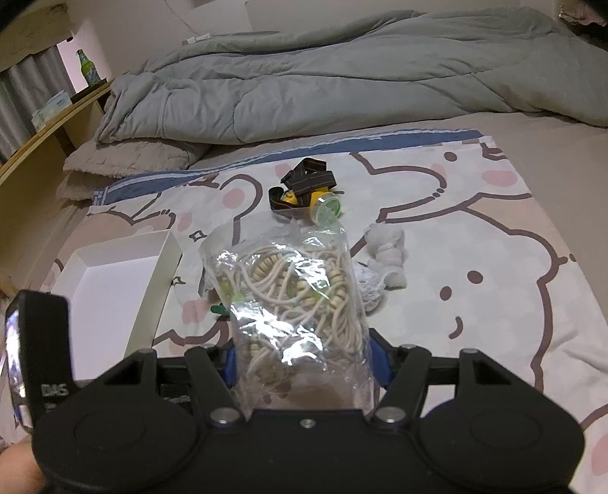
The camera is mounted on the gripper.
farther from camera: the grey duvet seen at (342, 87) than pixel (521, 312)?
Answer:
Yes.
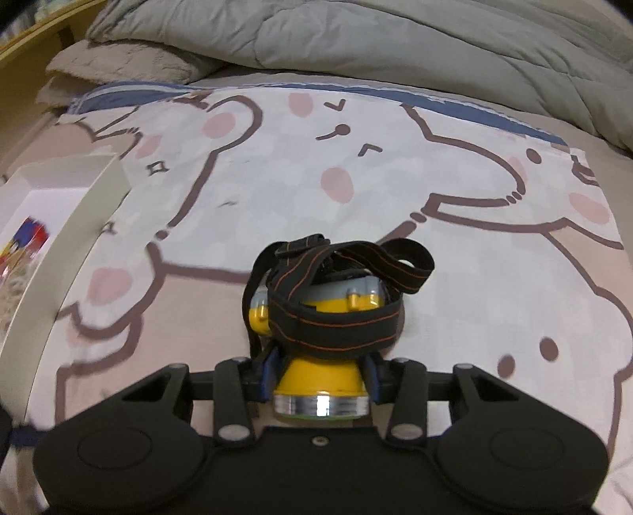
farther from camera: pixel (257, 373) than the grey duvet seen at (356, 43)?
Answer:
No.
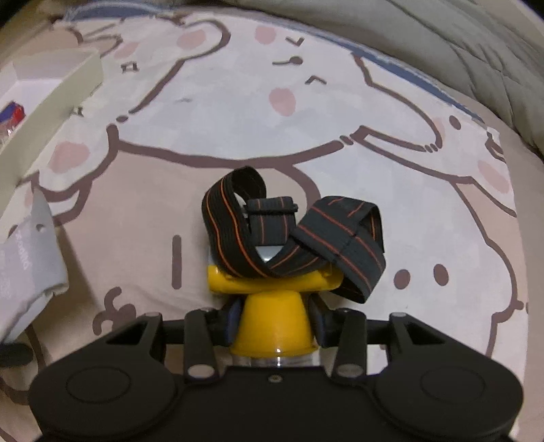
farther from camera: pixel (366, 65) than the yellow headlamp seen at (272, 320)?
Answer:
Yes.
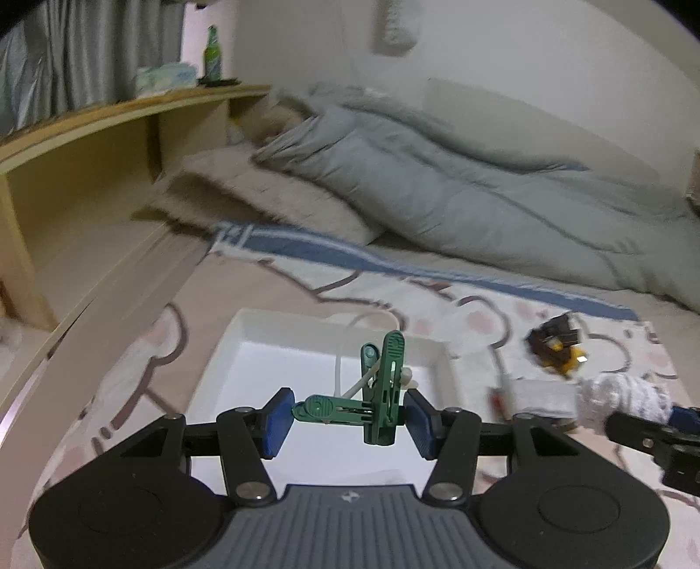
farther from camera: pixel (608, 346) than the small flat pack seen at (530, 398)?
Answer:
Yes.
